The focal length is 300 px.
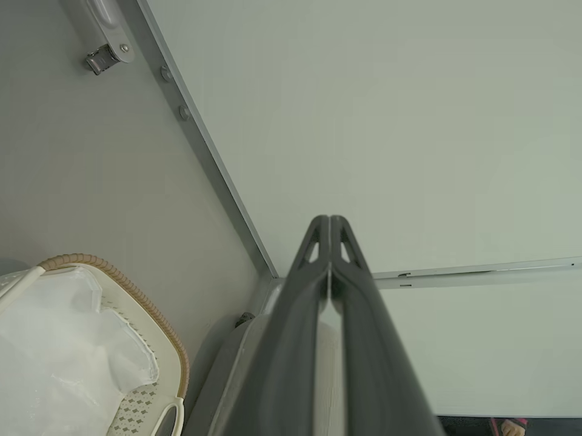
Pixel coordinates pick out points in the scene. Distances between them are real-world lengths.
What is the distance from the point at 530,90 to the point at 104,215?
31.71 inches

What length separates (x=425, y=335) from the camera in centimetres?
101.9

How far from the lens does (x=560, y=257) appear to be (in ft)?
2.271

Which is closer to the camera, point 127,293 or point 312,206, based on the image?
point 127,293

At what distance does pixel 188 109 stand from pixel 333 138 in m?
0.359

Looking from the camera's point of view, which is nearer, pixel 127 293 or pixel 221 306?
pixel 127 293

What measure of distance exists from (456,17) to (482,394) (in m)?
1.425

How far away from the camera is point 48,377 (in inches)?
15.60

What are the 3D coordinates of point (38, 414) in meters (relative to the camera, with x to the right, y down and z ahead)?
(-0.308, 0.240, 0.376)

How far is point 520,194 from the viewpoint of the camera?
61.6 centimetres

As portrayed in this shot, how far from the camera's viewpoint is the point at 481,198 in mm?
650

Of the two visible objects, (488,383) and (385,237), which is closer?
(385,237)

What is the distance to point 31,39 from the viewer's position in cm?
45.7

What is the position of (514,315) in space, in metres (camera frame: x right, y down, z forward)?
(0.702, 0.310, 0.859)

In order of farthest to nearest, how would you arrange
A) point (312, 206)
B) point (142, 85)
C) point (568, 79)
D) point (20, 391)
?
1. point (312, 206)
2. point (142, 85)
3. point (568, 79)
4. point (20, 391)

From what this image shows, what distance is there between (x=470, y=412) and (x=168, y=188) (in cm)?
152.7

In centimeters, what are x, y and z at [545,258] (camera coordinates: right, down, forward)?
(67.2, 10.8, 70.7)

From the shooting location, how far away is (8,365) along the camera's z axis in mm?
357

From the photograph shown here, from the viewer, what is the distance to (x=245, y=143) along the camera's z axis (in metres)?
0.713

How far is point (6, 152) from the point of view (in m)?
0.425

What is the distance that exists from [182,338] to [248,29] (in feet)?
2.163

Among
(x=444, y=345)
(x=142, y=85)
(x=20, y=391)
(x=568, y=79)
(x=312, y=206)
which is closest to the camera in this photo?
(x=20, y=391)

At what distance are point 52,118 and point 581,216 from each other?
1069mm
